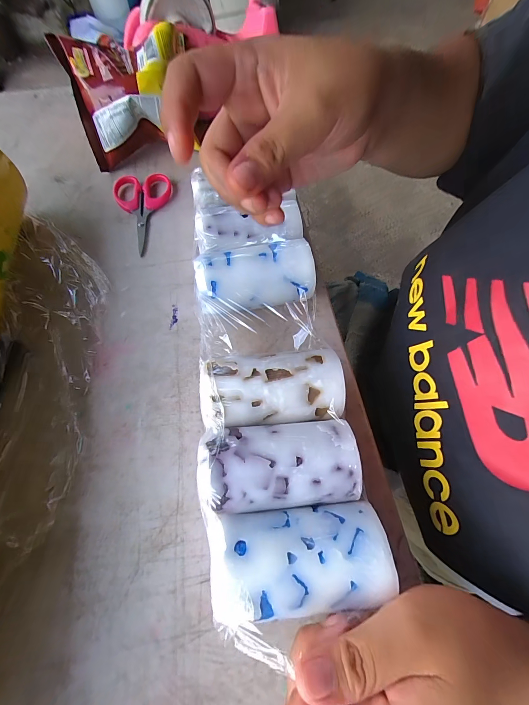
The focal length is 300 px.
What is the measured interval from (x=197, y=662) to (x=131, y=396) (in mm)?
170

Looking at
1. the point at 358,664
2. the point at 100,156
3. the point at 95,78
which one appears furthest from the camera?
the point at 100,156

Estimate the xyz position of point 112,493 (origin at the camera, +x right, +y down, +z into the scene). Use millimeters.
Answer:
(-106, 98, 208)

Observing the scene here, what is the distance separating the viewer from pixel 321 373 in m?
0.197

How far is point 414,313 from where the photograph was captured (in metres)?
0.259

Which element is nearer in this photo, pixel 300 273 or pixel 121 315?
pixel 300 273

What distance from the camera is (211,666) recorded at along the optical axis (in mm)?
170

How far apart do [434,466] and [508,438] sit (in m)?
0.055

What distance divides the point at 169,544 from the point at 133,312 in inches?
7.33

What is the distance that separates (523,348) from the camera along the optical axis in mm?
181

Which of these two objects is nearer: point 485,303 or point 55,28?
point 485,303

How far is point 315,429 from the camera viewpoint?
0.185 meters

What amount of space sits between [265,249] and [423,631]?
0.241 m

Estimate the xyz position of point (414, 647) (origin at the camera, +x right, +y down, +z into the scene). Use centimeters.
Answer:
(6.4, 12.5, 12.7)

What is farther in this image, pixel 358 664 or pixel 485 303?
pixel 485 303

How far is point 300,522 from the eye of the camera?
0.540 feet

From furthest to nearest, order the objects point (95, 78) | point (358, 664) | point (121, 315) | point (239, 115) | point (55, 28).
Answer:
1. point (55, 28)
2. point (95, 78)
3. point (121, 315)
4. point (239, 115)
5. point (358, 664)

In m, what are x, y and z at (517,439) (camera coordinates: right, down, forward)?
(0.157, 0.054, 0.185)

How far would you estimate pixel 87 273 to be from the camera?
11.12 inches

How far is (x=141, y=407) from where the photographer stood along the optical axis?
23.3cm

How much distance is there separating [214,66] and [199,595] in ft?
0.926

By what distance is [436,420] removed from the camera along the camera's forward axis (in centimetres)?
23.2

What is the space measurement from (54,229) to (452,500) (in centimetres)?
42.5
